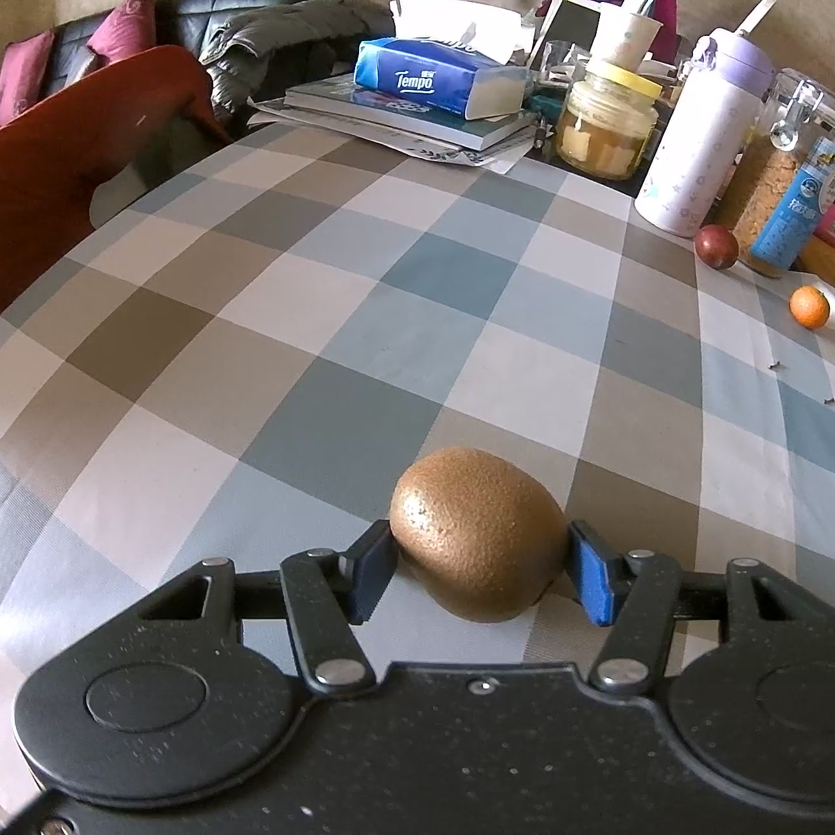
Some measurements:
<question>which is deeper the tissue box at (x=449, y=76) or the brown kiwi</question>
<answer>the tissue box</answer>
<question>Say how far the tissue box at (x=449, y=76) is from the brown kiwi at (x=481, y=534). [inches]</question>
<answer>17.4 inches</answer>
<question>Please work out how wide the brown kiwi is. [inches]</question>
<answer>1.8 inches</answer>
